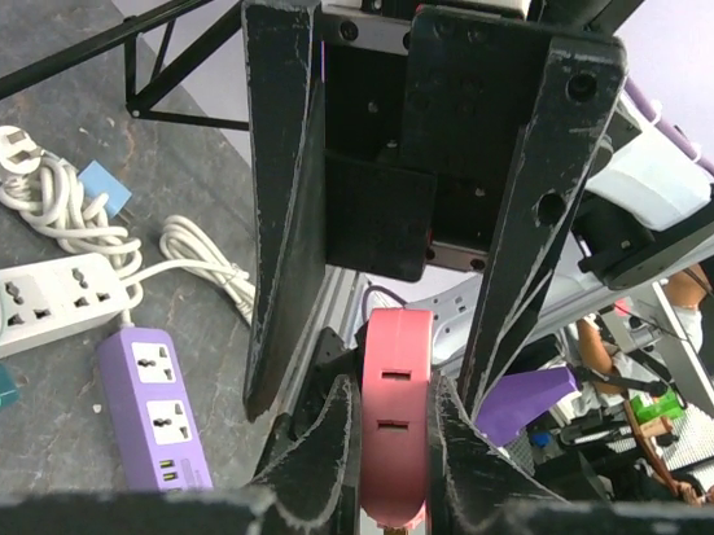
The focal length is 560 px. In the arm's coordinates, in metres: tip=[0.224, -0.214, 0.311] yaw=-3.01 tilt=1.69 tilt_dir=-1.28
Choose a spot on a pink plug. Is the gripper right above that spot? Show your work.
Pink plug: at (395, 376)
Where the gripper would land: below the picture
Offset right in the picture ~ -0.015 m
Offset up in the picture ~ -0.017 m, after correcting for the viewing angle (in raw pixels, the point is above the landing spot)
Picture right, in the arm's axes = (cos(yaw), sin(yaw)) = (cos(-3.01), sin(-3.01)) = (-0.991, -0.131)
Picture up, in the arm's axes = (-sin(yaw), cos(yaw)) = (0.131, -0.991)
Move = offset right * picture right + offset up * picture up = -0.015 * (-0.991, -0.131) + (-0.017) * (0.131, -0.991) = (0.013, 0.019) m
Goal = tip + move = (0.224, -0.214) + (0.013, 0.019) = (0.237, -0.195) m
Length of the move = sqrt(0.013**2 + 0.019**2) = 0.023 m
Lined up (within 0.02 m)? 0.023 >= 0.02, so no
